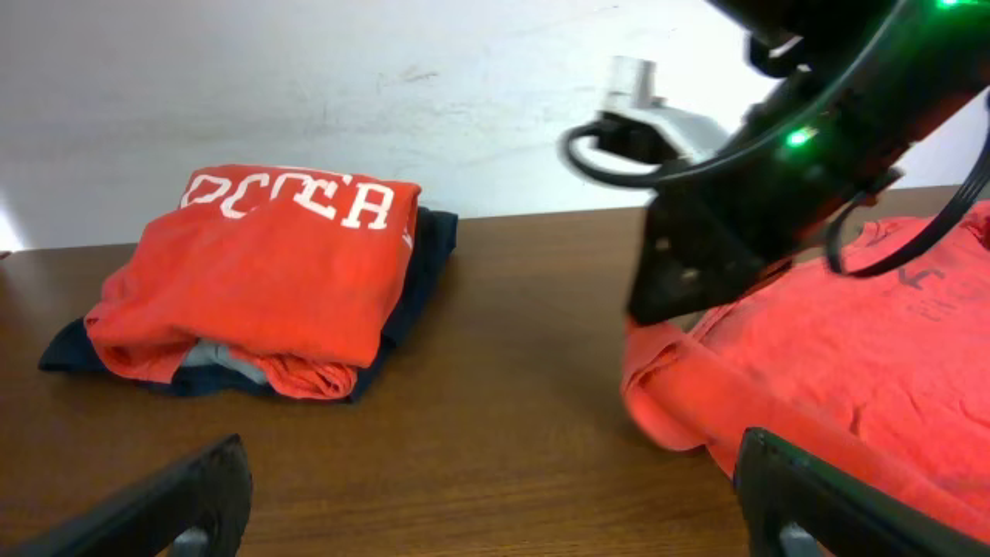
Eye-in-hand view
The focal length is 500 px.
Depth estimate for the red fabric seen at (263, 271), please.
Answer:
13.6 inches.
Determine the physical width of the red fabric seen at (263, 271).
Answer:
7.8 inches.
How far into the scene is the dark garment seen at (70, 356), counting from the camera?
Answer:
15.3 inches.
